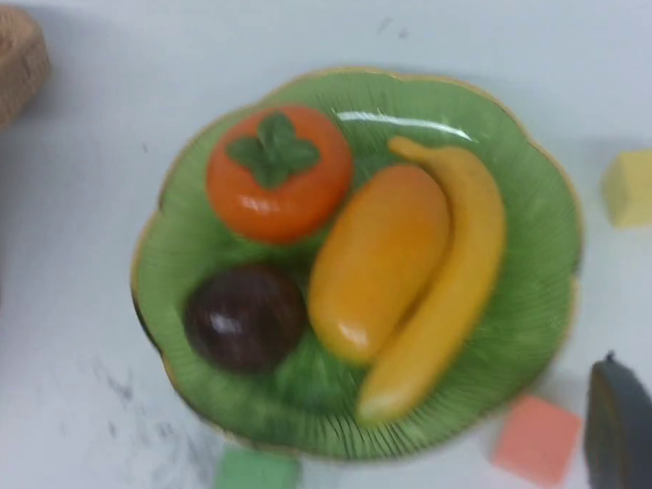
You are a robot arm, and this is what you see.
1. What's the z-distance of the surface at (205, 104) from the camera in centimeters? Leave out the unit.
46.8
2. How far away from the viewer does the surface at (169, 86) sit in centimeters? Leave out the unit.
47.9
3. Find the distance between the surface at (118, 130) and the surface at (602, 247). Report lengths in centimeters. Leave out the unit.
33.0
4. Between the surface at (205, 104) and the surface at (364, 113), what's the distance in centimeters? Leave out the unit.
12.6
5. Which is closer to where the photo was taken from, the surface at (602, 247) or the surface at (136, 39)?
surface at (602, 247)
